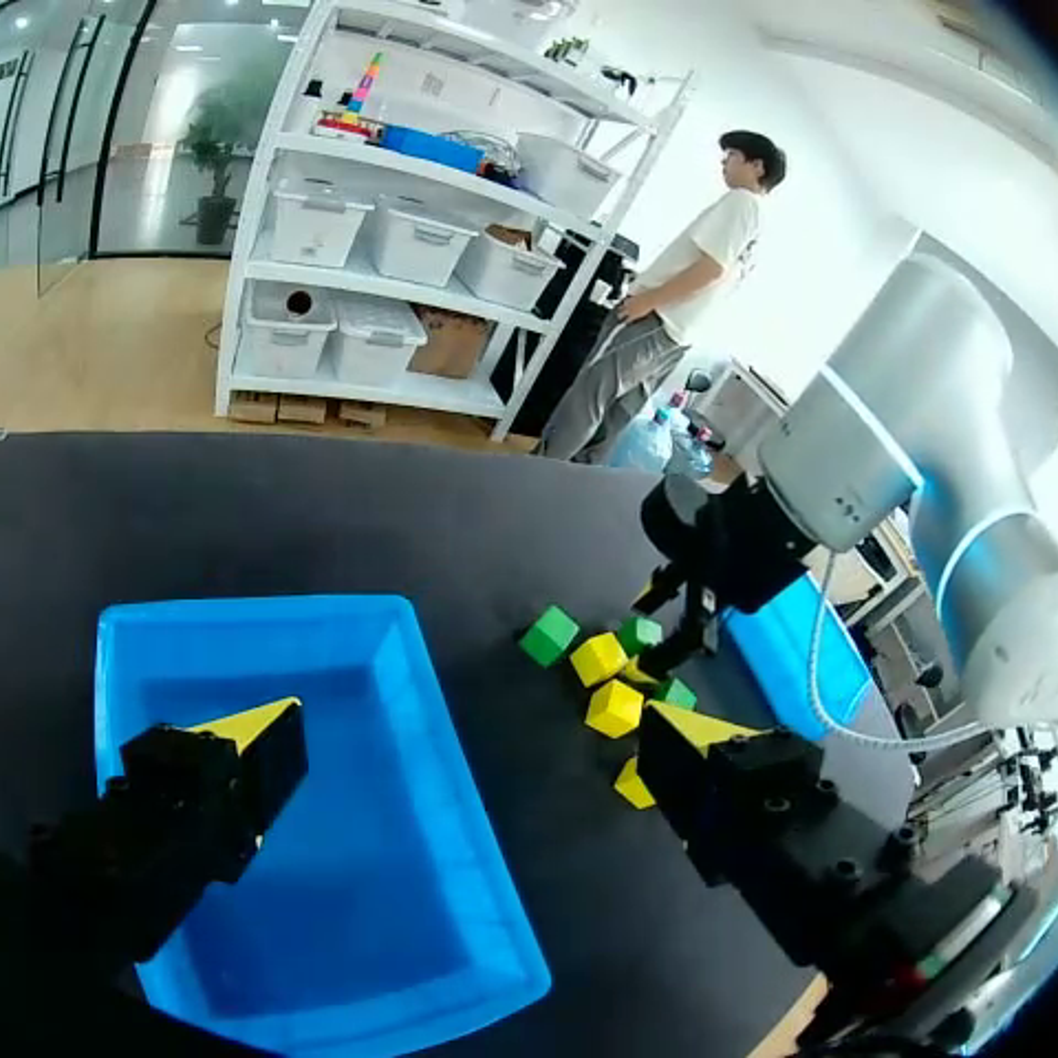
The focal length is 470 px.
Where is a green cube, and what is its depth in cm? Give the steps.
Pixel: (554, 629)
Endpoints: (531, 656), (570, 617)
Size in the image = √((570 − 531)² + (656 − 617)²) = 55 px
Actual size ≈ 4.2 cm
Depth = focal length × actual size ÷ size in the image = 470 × 4.2 ÷ 55 = 35.9 cm
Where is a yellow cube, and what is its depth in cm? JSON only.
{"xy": [613, 715], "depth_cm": 30.8}
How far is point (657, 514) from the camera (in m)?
0.286
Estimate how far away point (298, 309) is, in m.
1.195
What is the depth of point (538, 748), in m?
0.299
